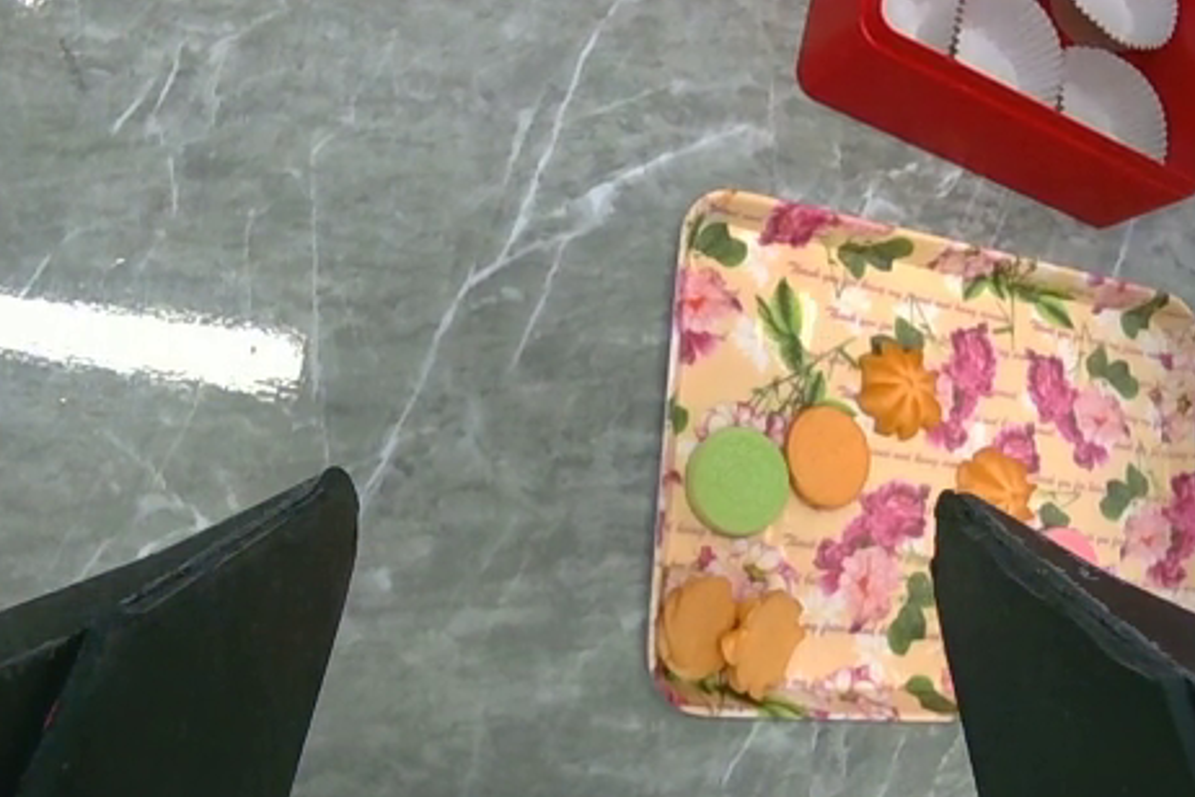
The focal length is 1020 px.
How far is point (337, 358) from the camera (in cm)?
36.9
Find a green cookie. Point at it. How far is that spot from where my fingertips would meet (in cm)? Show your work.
Where the fingertips would meet: pixel (641, 507), depth ≈ 14.9 cm
Green cookie: pixel (733, 472), depth ≈ 41.4 cm
Ahead = object depth - fingertip depth = 41.4 - 14.9 = 26.5 cm
Right of the fingertips ≈ 2.7 cm
Down from the fingertips ≈ 1.7 cm
Total distance = √(ahead² + right² + down²) = √(26.5² + 2.7² + 1.7²) = 26.7 cm
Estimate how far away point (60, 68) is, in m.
0.35
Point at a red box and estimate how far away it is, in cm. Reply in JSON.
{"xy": [867, 71], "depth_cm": 43.2}
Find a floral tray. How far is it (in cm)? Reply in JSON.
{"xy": [1066, 368], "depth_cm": 50.1}
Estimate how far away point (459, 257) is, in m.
0.39
